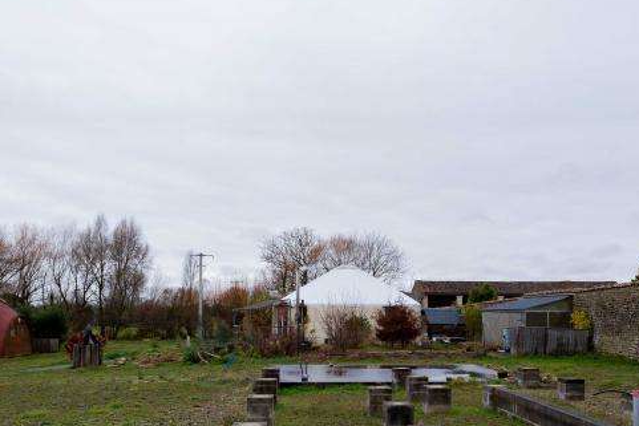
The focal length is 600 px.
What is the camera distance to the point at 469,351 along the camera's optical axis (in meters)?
24.6

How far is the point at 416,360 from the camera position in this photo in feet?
69.7

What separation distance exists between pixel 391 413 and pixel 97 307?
4222cm

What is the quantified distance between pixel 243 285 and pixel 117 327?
9397 mm

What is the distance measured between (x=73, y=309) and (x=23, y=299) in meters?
4.87

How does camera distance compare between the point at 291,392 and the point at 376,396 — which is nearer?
the point at 376,396

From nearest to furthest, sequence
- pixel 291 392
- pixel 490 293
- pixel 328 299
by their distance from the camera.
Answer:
pixel 291 392 < pixel 328 299 < pixel 490 293

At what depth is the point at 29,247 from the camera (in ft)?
153

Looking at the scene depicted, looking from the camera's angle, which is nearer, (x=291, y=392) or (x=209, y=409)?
(x=209, y=409)

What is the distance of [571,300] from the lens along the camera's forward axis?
25.0 meters

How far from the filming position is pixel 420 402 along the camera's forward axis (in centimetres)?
1140

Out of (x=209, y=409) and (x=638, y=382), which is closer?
(x=209, y=409)

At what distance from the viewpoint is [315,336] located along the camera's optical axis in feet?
93.8

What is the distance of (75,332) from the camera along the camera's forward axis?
34.6 meters

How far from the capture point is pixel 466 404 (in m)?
11.5

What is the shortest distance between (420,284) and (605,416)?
51.7 m

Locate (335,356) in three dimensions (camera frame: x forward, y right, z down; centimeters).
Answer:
(2339, 67, 586)

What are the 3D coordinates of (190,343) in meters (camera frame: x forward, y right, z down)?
(24.79, -5.37, 5.60)

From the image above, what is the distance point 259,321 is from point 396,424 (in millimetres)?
18839

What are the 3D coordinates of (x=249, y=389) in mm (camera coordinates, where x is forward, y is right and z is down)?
(13794, -1652, 4251)

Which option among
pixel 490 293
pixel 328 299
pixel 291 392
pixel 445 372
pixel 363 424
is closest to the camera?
pixel 363 424

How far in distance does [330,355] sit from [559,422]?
16.2 meters

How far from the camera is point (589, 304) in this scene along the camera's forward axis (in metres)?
23.5
